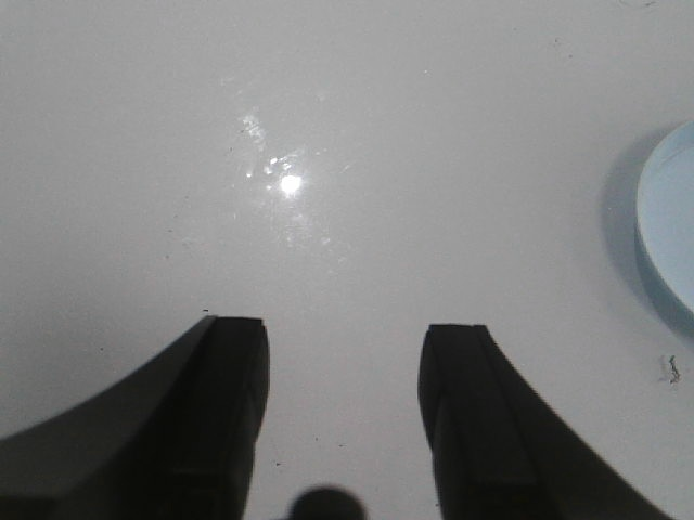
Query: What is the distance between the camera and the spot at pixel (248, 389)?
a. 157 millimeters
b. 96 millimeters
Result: b
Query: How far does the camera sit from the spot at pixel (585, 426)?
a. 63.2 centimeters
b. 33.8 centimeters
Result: b
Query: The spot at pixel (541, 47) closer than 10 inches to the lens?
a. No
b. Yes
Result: a
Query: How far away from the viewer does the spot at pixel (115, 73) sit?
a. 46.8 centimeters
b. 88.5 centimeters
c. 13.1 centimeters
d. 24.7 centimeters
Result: a
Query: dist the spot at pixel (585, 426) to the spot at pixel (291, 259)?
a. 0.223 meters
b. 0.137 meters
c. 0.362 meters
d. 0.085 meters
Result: a
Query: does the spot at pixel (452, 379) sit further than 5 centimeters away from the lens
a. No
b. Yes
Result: b
